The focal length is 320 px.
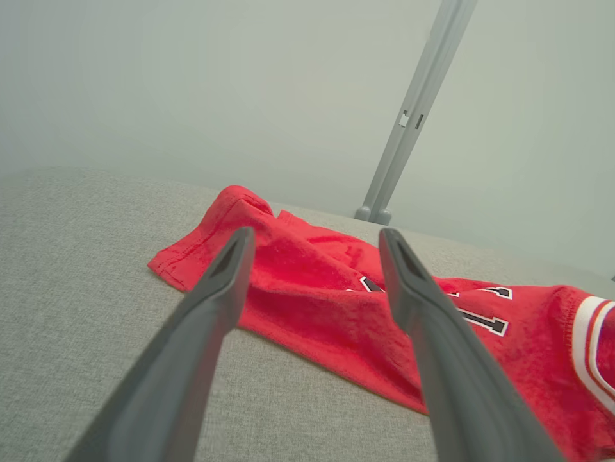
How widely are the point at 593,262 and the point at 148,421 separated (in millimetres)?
1338

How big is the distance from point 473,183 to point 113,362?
833 millimetres

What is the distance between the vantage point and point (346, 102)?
64.3 cm

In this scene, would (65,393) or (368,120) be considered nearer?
(65,393)

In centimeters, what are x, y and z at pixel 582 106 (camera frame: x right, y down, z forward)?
(64.0, -28.9, 69.1)

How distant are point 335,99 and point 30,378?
2.041 ft

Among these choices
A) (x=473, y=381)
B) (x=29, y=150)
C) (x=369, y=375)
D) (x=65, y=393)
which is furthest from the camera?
(x=29, y=150)

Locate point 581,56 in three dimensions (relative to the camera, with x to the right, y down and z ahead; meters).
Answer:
(0.585, -0.373, 0.626)

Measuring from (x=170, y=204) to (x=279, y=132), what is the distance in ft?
1.17

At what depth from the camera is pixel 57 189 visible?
0.35m

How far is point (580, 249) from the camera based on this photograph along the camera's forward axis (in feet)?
3.12

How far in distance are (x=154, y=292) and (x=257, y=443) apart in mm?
144

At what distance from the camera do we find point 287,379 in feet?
0.77

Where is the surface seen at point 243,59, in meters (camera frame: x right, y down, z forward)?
(-0.119, -0.321, 0.572)

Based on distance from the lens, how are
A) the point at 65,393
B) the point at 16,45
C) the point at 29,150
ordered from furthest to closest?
the point at 29,150 > the point at 16,45 > the point at 65,393

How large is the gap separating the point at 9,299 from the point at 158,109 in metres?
0.49

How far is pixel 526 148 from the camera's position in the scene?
2.445ft

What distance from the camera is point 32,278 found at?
9.71 inches

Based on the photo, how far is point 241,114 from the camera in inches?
25.04

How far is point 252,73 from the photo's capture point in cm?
58.8

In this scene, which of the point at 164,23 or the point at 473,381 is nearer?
the point at 473,381

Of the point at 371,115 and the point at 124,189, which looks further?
the point at 371,115

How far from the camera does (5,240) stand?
27.0 centimetres
